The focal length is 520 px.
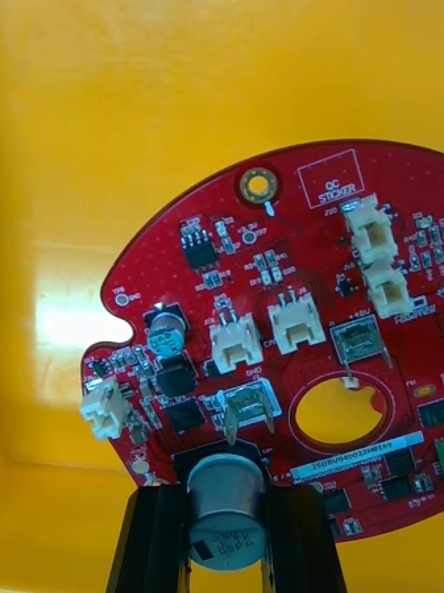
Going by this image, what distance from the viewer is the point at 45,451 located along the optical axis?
285 mm

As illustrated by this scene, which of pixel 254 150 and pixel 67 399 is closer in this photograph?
pixel 254 150

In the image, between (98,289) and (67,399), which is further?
(67,399)

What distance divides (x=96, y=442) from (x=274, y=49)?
0.21 m

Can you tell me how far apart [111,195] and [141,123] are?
0.106 ft

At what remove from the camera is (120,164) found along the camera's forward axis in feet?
0.65

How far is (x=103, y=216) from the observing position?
210 millimetres

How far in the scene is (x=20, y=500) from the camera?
27.2 cm

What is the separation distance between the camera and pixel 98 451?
11.09 inches

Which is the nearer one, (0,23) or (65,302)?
(0,23)

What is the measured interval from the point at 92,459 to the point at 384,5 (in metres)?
0.25

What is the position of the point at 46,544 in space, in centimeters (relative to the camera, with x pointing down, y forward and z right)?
(11.8, 25.5, -8.3)

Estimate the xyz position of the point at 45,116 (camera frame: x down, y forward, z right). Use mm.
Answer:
(-68, 190, -66)

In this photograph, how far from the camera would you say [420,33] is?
16.6 cm

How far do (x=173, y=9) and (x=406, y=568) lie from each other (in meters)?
0.27

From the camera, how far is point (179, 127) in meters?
0.19

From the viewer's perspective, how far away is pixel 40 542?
0.26 metres
